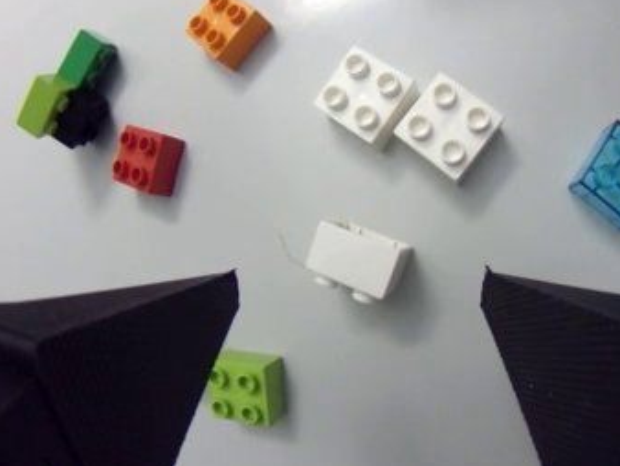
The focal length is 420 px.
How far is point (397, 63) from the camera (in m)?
0.18
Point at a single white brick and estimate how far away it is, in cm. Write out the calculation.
Location: (360, 259)
Endpoints: (312, 244), (399, 279)
Span in pixels = √((399 − 312)² + (279 − 244)²) = 94 px
Real span ≈ 3.4 cm
Depth = focal length × real span / span in pixels = 420 × 3.4 / 94 = 15.2 cm
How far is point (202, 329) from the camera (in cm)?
8.7
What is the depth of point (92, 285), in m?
0.22
